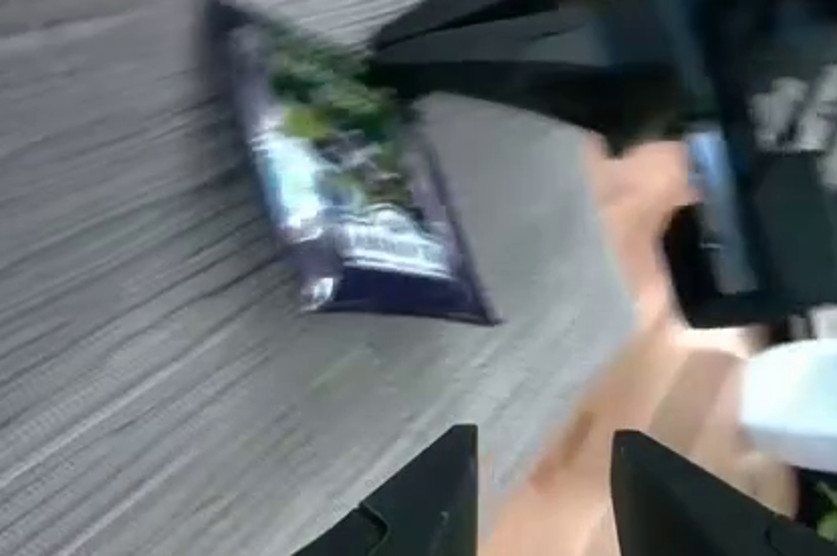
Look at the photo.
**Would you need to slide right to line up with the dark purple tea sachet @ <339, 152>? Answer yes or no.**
no

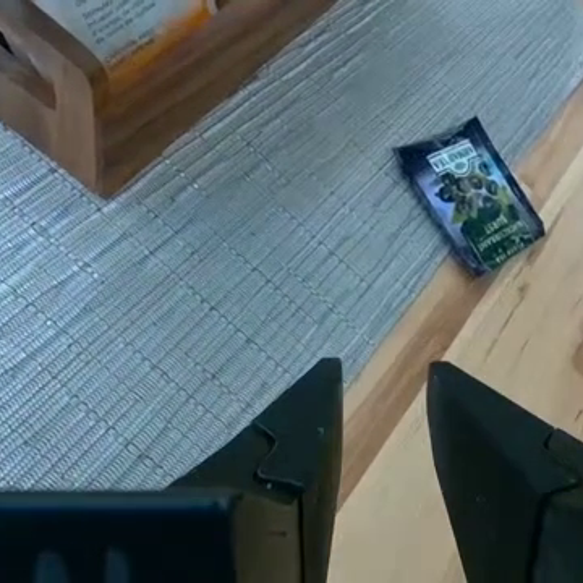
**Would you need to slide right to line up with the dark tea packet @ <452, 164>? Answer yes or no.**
yes

